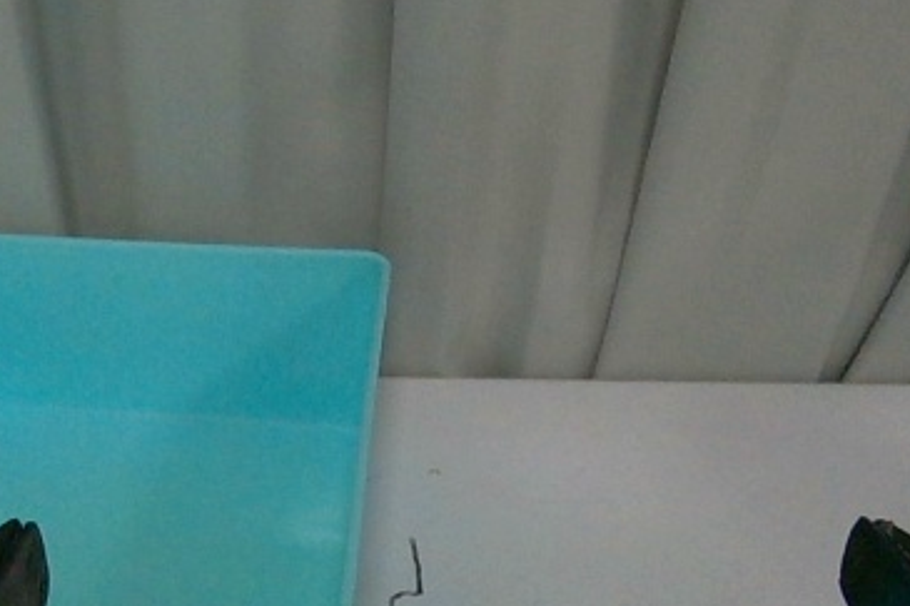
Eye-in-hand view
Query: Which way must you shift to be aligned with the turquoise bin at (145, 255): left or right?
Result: The turquoise bin at (145, 255) is positioned to the gripper's left.
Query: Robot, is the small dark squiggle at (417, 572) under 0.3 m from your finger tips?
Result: No
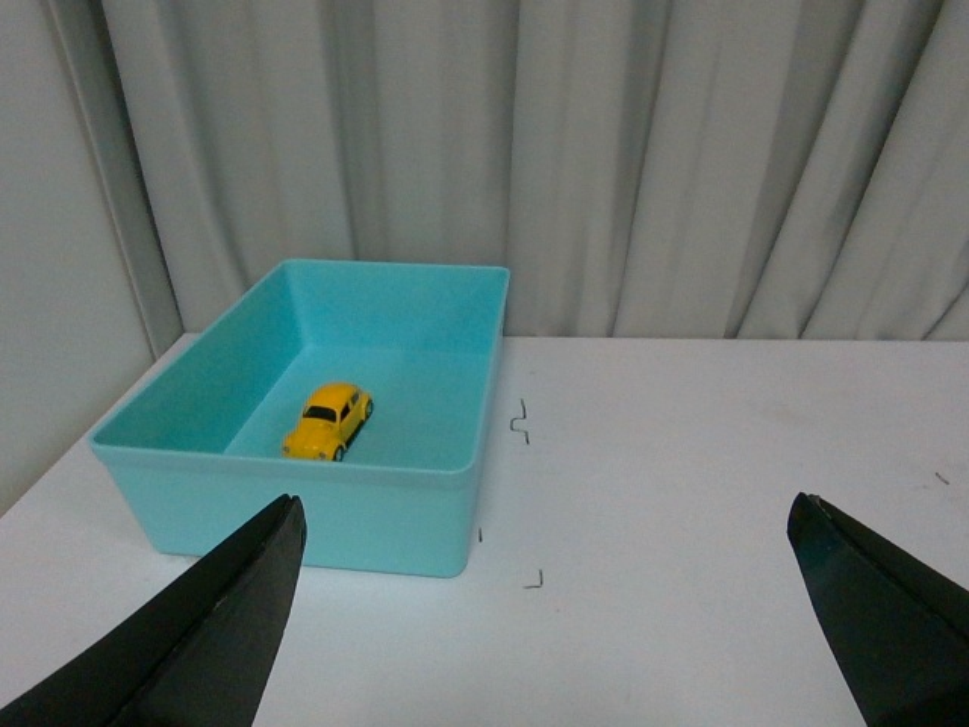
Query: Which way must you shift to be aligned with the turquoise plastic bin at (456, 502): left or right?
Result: The turquoise plastic bin at (456, 502) is positioned to the gripper's left.
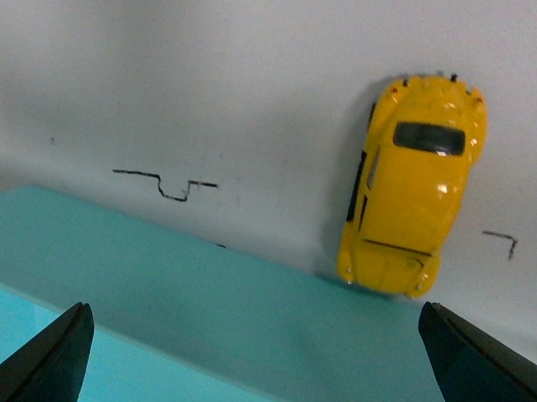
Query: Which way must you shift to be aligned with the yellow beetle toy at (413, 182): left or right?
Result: The yellow beetle toy at (413, 182) is positioned to the gripper's right.
